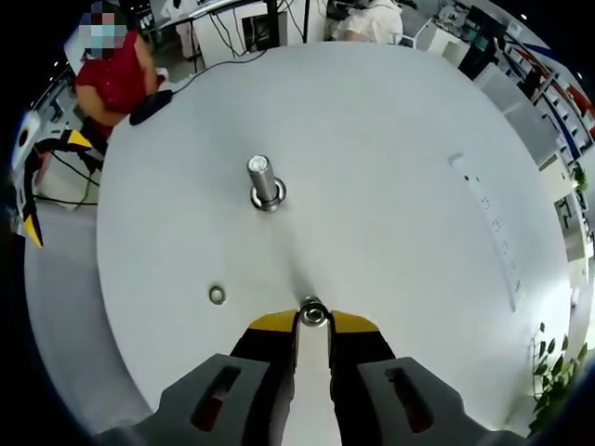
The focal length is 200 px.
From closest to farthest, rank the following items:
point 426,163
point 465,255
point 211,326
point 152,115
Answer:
1. point 211,326
2. point 465,255
3. point 426,163
4. point 152,115

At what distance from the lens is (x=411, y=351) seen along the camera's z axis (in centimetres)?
16.2

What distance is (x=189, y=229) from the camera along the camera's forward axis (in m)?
0.20

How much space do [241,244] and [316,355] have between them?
135 mm

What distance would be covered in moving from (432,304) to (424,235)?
3.21 inches

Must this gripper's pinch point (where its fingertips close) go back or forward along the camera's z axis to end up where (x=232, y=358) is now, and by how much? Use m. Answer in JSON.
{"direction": "back", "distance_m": 0.068}

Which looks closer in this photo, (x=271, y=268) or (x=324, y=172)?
(x=271, y=268)

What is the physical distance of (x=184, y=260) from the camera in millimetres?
186

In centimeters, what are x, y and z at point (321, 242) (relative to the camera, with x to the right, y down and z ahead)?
(1.7, 1.5, 19.6)

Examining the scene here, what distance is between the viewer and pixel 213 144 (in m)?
0.23

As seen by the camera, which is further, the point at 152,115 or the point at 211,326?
the point at 152,115

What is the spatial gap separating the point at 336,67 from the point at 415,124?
0.20 meters

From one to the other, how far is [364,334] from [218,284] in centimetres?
15.4

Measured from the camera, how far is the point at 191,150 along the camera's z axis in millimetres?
229

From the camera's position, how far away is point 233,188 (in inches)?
8.33

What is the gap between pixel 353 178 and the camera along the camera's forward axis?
0.22 metres

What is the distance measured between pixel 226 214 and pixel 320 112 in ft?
0.63

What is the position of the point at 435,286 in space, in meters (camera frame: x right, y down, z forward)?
(0.151, 0.069, 0.184)

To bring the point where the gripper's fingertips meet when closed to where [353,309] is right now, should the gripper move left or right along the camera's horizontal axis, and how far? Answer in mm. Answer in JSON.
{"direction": "right", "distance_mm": 44}

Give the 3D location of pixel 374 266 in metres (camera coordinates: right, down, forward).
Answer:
(0.071, 0.040, 0.190)

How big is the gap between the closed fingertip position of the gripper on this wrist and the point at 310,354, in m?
0.07

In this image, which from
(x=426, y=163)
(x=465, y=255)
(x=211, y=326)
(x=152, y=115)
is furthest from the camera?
(x=152, y=115)

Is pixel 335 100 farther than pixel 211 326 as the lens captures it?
Yes

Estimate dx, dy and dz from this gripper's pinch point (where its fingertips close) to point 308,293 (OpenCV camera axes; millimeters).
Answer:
(0, 1, 56)

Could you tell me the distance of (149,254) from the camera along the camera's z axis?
186mm

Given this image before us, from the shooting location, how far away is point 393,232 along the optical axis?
201 mm

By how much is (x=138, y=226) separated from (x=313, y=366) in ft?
0.90
